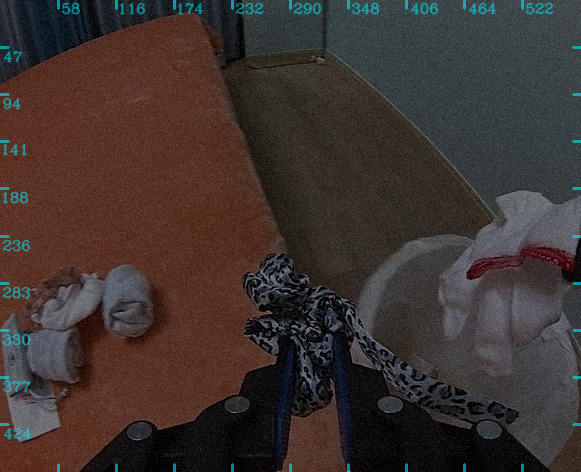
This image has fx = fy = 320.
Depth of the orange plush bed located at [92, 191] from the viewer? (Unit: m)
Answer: About 0.400m
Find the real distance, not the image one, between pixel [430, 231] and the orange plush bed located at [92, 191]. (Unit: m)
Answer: About 0.954m
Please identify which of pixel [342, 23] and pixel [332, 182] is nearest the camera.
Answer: Pixel [332, 182]
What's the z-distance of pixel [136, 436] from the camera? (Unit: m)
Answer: About 0.061m
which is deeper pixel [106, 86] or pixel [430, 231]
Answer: Pixel [430, 231]
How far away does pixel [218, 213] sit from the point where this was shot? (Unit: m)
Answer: About 0.370m
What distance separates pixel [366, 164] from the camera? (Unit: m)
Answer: About 1.194m
